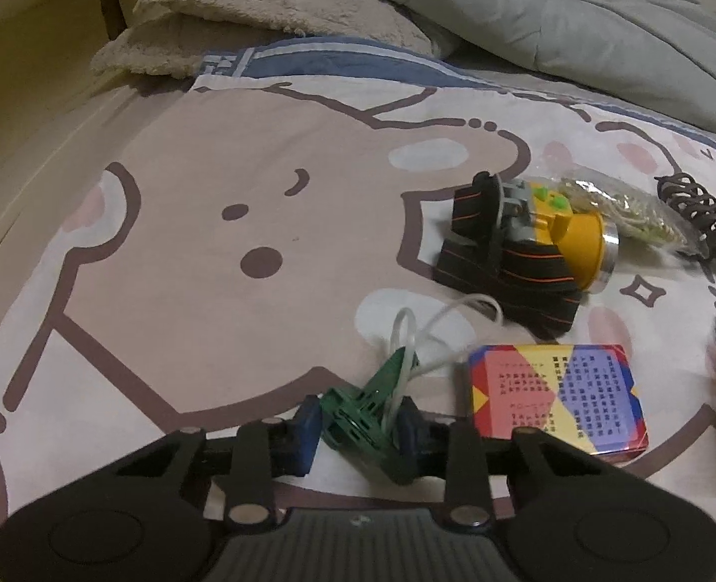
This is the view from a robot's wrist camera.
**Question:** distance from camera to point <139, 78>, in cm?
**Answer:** 43.1

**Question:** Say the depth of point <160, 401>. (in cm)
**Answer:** 15.2

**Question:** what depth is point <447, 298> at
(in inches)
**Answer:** 8.0

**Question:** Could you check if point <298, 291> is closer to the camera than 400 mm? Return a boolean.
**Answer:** true

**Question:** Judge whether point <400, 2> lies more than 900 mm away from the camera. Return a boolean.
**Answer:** false

